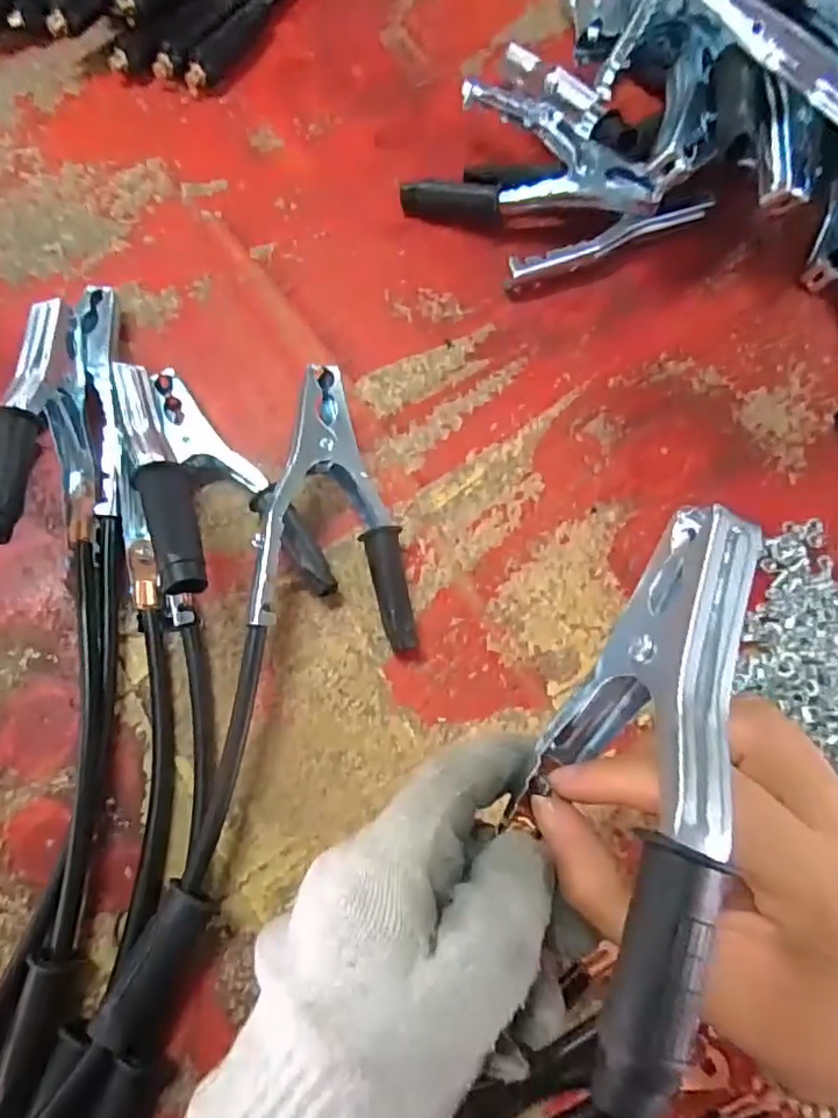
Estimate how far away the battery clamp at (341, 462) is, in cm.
32.8
